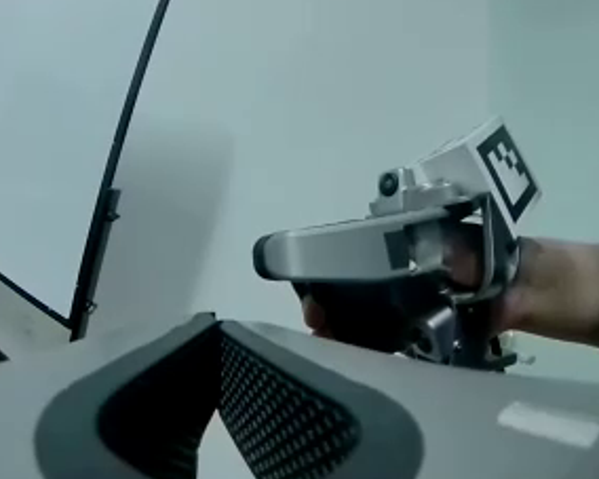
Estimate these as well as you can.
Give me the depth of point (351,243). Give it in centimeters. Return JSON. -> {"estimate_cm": 17.4}
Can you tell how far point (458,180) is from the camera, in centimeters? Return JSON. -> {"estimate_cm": 19.6}
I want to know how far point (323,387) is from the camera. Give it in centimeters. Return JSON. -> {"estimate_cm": 7.8}
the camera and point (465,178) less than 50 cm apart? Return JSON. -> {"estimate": true}
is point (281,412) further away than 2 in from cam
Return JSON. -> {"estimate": true}
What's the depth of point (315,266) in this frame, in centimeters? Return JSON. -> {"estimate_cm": 17.3}
